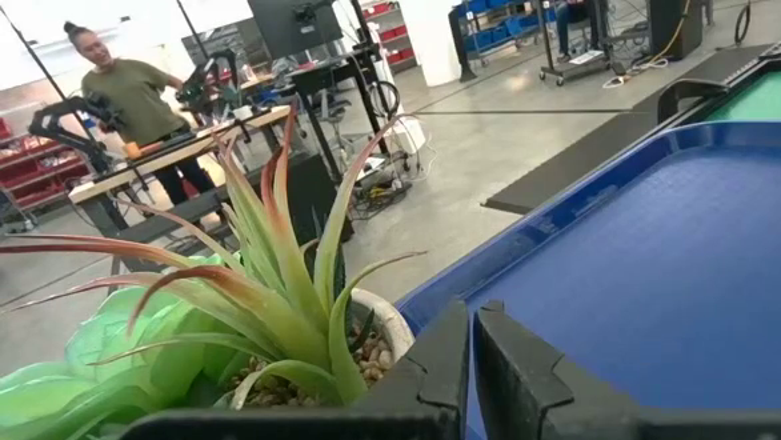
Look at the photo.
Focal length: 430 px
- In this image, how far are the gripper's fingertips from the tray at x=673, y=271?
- 0.227m.
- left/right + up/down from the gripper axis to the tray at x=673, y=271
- Right by 0.148m, down by 0.057m.
